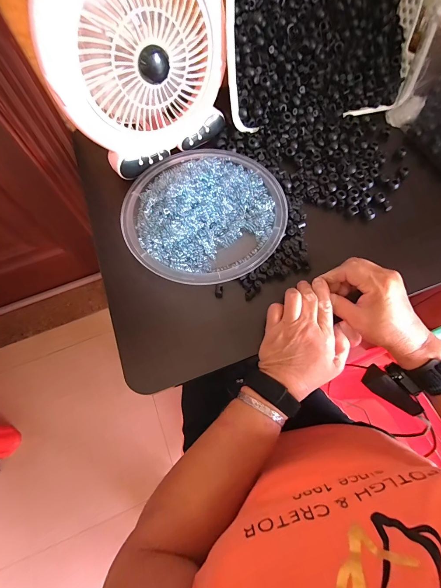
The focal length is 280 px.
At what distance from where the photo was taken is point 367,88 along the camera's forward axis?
472mm

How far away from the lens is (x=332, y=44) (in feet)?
1.474

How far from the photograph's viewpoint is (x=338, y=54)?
45.5 centimetres

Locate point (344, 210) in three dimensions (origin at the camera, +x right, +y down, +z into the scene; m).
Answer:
(0.188, -0.126, 0.427)

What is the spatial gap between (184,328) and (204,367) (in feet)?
0.301

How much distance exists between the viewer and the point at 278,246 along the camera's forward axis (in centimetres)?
39.1

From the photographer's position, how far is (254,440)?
300 mm

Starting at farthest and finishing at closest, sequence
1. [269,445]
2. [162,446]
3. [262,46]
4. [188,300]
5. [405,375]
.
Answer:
1. [162,446]
2. [188,300]
3. [262,46]
4. [405,375]
5. [269,445]

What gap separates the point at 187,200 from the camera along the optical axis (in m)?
0.392

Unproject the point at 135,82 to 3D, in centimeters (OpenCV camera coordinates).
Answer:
(-10.9, -27.1, 35.8)

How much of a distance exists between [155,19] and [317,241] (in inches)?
13.56

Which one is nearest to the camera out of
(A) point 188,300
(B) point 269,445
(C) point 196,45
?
(B) point 269,445

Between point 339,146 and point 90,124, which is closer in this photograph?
point 90,124

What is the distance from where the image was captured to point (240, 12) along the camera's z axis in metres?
0.422

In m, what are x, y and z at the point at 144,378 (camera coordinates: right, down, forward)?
(-0.147, 0.164, 0.546)

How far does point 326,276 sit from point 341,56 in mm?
387

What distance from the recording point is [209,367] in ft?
1.919

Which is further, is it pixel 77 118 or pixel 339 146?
pixel 339 146

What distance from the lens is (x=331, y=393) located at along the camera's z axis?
785mm

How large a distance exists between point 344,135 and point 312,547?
0.537 metres

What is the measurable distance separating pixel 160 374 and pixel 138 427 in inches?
23.03

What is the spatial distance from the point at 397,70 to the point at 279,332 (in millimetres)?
501
